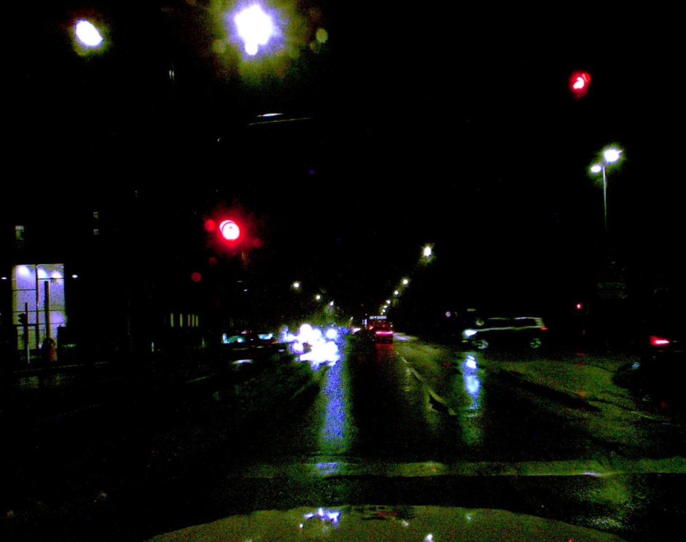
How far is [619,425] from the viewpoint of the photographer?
6.71 m

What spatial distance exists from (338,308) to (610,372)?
29.9 metres

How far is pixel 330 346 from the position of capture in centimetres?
4186

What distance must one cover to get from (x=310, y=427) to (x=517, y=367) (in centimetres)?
1056

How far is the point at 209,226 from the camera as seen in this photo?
9071 millimetres

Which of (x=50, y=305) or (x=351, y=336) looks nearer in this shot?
(x=50, y=305)

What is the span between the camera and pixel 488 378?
12.8m

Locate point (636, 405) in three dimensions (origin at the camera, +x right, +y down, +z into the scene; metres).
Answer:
(5.50, 2.46, 8.26)

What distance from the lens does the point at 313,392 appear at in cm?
1129

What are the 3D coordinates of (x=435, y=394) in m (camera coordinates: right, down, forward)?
(2.17, 2.79, 10.48)

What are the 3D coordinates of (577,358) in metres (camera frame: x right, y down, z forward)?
(9.74, 3.53, 18.60)

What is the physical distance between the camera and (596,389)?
34.1 ft

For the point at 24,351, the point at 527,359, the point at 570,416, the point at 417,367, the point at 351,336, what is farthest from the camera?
the point at 351,336

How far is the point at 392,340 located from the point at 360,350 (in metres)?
3.66

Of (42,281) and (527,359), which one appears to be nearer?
(527,359)

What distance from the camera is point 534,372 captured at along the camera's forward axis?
1426 centimetres

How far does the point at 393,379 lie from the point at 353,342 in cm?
2875

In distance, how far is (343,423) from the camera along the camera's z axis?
7504 mm

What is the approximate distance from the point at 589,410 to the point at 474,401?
2.21 m

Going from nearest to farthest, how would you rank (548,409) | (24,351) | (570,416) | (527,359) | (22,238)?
(570,416)
(548,409)
(527,359)
(24,351)
(22,238)

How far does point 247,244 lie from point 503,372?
380 inches

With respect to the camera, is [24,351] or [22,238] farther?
[22,238]

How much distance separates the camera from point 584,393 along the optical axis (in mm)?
9690
